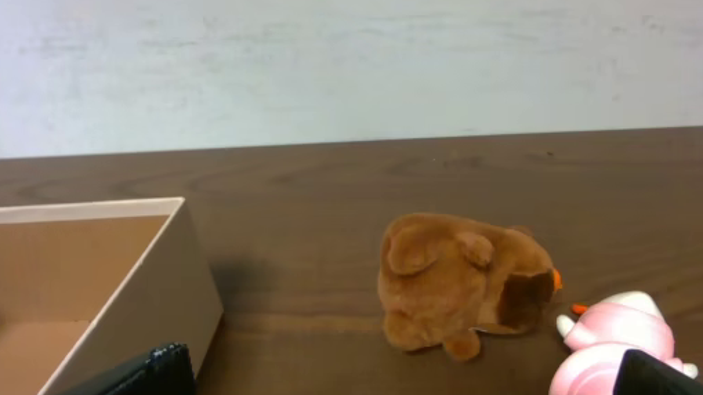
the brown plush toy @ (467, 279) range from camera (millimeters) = 274
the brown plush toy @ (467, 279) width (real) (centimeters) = 10.6
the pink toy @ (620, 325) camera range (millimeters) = 255
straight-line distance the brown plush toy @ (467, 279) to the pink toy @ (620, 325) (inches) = 3.6
